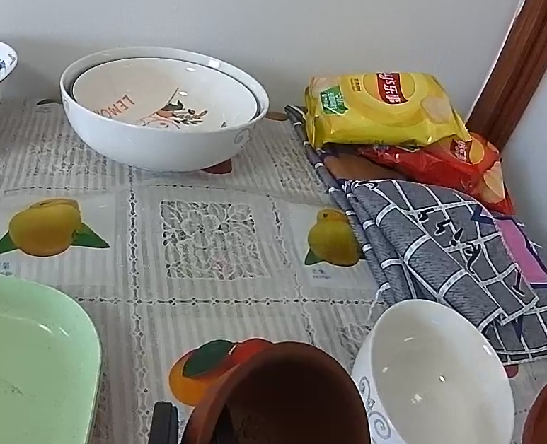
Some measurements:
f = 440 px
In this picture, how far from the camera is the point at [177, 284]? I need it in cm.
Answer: 30.5cm
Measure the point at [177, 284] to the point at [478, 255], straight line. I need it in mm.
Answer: 299mm
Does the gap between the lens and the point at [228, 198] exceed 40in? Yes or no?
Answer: No
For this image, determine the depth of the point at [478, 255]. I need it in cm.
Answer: 41.1cm
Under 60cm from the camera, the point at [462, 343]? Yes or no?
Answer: Yes
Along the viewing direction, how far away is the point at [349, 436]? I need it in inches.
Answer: 5.0in
